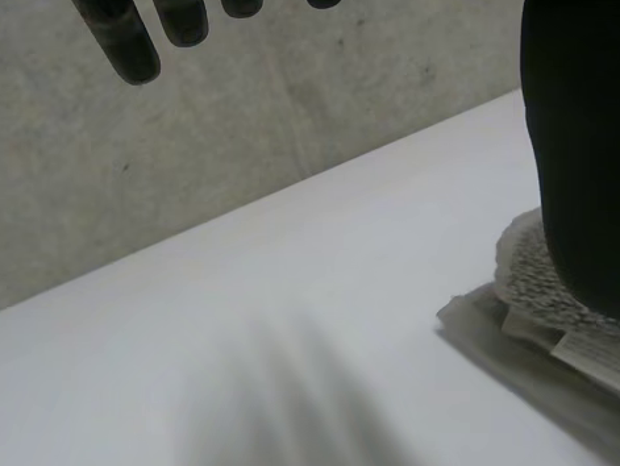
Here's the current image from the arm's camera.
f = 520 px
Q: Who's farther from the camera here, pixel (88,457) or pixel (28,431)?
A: The more distant is pixel (28,431).
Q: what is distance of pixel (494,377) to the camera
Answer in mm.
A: Estimated at 254 mm.
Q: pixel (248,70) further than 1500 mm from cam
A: Nope
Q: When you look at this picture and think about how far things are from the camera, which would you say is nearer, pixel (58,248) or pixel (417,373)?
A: Should be pixel (417,373).
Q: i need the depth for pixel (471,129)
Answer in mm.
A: Around 647 mm.
